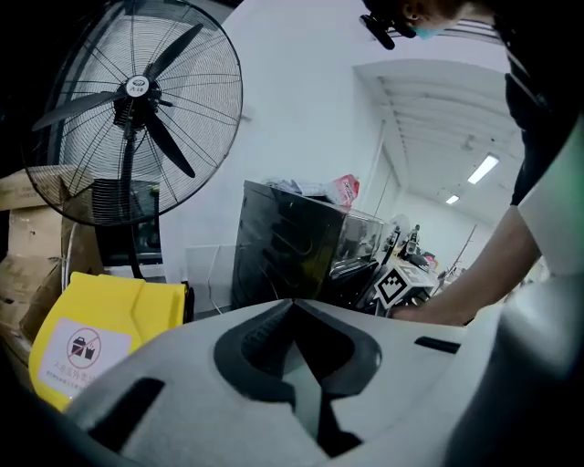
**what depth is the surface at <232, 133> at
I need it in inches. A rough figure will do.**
It's 18 inches away.

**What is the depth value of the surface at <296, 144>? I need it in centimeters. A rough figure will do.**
I'd estimate 93 centimeters.

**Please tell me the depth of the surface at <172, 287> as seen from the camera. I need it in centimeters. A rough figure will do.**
30 centimeters, roughly.

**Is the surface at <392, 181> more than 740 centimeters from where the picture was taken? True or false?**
False

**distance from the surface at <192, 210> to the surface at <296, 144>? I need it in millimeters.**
Close to 834 millimeters.

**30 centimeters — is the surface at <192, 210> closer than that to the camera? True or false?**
False

